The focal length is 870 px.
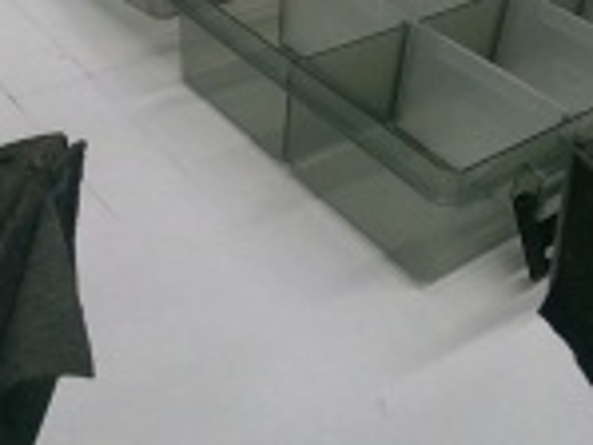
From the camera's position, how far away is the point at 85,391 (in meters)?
0.207

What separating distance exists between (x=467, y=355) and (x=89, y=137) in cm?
13.8

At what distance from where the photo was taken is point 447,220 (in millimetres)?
232

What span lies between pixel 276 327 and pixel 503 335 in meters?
0.060

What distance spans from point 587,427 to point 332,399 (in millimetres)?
61

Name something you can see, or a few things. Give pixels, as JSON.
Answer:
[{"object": "box", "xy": [471, 41]}]

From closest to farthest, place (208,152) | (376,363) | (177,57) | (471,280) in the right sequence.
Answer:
(376,363) < (471,280) < (208,152) < (177,57)

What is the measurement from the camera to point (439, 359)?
0.746 ft

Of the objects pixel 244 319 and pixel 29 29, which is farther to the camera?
pixel 29 29

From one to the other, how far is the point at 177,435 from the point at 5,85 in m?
0.157

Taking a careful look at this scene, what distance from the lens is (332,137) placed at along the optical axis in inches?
9.93

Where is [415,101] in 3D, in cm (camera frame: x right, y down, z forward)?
(3.8, -4.0, 28.3)

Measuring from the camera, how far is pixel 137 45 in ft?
1.076

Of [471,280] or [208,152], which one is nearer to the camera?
[471,280]

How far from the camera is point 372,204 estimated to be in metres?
0.251

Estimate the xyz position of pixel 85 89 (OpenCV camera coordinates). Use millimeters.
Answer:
(-76, -48, 302)

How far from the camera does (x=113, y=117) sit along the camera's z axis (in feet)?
0.956

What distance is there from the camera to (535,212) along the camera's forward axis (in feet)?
0.772
